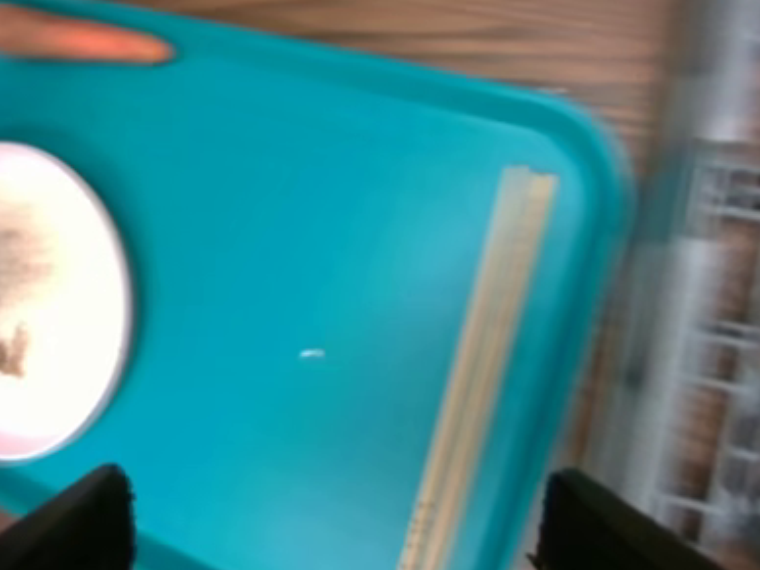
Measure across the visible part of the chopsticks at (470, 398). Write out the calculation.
Actual size ≈ 2.3 cm
Edges: (445, 392), (493, 405)
Size in the image = √((493 - 445)² + (405 - 392)²) = 50 px
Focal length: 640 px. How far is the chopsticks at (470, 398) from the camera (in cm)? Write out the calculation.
Distance from the camera = focal length × actual size / size in the image = 640 × 2.3 / 50 = 29.4 cm
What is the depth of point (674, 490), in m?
0.28
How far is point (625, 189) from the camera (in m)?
0.28
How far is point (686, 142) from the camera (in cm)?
27.7
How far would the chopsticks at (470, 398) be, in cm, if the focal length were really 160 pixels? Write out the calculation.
Distance from the camera = focal length × actual size / size in the image = 160 × 2.3 / 50 = 7.4 cm
